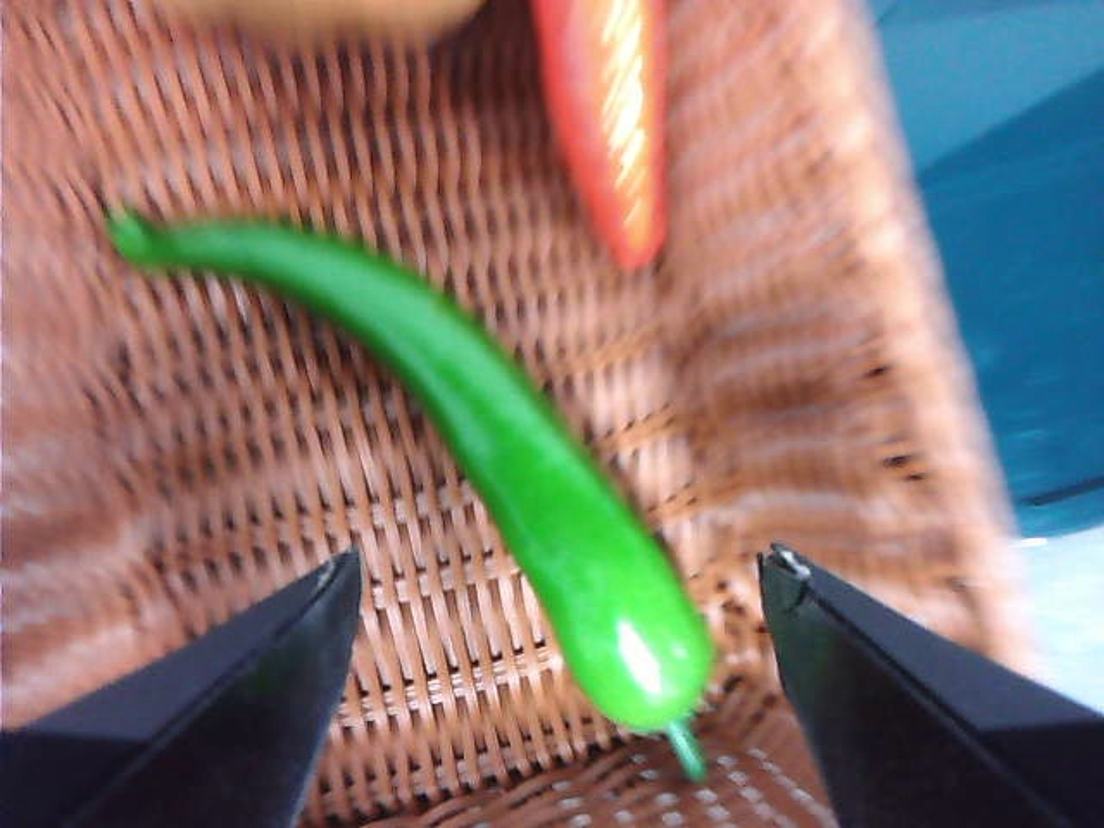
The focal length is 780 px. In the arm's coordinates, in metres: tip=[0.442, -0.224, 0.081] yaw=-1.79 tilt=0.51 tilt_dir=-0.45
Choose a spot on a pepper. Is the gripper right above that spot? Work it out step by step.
Pepper: pixel (502, 449)
Spot straight below the gripper: (545, 565)
Offset right in the picture ≈ -0.010 m
Offset up in the picture ≈ 0.025 m
Picture right, in the arm's axes = (cos(yaw), sin(yaw)) = (cos(-1.79), sin(-1.79)) = (-0.217, -0.976)
Picture up, in the arm's axes = (-sin(yaw), cos(yaw)) = (0.976, -0.217)
Move = offset right · picture right + offset up · picture up = -0.010 · (-0.217, -0.976) + 0.025 · (0.976, -0.217) = (0.027, 0.004) m
Goal = tip + move = (0.442, -0.224) + (0.027, 0.004) = (0.469, -0.220) m
Length of the move = √(0.027² + 0.004²) = 0.027 m
Lined up (within 0.02 m)? 0.027 ≥ 0.02, so no
